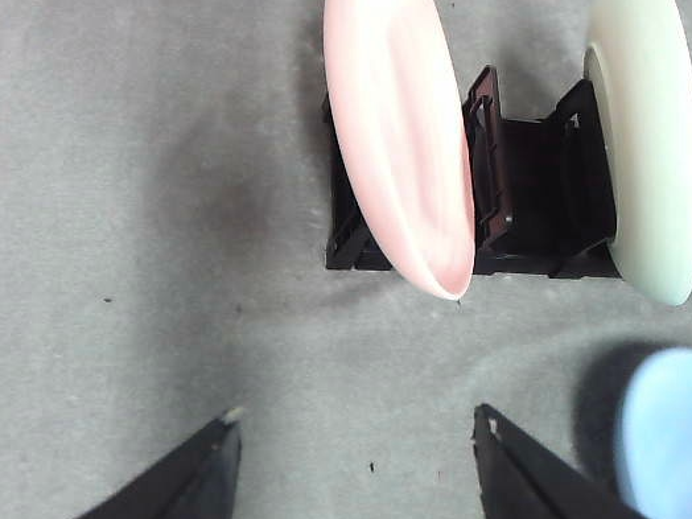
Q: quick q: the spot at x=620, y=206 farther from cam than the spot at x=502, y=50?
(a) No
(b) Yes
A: a
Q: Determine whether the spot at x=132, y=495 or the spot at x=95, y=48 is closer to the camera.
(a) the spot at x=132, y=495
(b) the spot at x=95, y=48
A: a
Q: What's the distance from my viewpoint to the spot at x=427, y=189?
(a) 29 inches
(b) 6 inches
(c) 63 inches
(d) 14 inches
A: d
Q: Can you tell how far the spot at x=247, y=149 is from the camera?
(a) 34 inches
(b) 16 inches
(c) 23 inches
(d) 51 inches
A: b
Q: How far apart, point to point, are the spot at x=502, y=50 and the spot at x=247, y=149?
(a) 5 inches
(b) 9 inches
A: b
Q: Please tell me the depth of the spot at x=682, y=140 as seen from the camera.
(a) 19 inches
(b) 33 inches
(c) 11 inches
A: c
